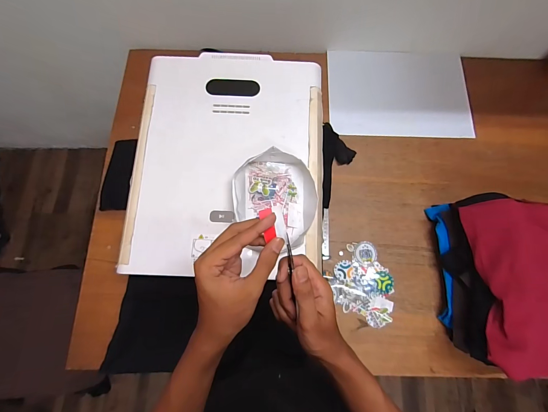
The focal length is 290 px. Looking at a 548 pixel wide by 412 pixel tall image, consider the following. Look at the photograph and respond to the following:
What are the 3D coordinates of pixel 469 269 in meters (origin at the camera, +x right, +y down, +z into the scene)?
(0.430, 0.140, 0.634)

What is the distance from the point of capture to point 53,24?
1474 millimetres

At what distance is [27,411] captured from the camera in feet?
4.29

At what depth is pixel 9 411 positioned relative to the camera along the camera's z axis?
125.1 centimetres

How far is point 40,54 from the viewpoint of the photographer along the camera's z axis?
1.52 m

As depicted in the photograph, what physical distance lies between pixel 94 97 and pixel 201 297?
6.123ft

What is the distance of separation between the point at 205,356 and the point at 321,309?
137mm

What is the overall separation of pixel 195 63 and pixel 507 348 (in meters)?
0.88

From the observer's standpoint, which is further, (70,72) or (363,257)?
(70,72)

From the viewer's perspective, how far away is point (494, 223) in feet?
2.02

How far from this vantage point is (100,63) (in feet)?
5.41

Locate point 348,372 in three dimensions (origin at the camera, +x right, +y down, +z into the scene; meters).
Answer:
(0.089, 0.198, 0.345)

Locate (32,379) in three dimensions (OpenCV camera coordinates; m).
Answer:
(-1.110, 0.796, 1.326)

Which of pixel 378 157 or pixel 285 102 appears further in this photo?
pixel 378 157

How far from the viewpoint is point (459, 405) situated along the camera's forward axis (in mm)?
1349

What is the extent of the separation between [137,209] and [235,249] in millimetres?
375

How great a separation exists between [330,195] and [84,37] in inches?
65.84

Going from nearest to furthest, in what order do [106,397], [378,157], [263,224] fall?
[263,224]
[378,157]
[106,397]

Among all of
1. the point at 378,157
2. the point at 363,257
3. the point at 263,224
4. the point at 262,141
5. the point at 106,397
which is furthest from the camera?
the point at 106,397

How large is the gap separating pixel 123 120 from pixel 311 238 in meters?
0.64

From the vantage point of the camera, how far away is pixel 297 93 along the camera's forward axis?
656 millimetres

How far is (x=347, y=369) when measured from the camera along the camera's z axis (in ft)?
1.13

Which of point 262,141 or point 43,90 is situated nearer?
point 262,141
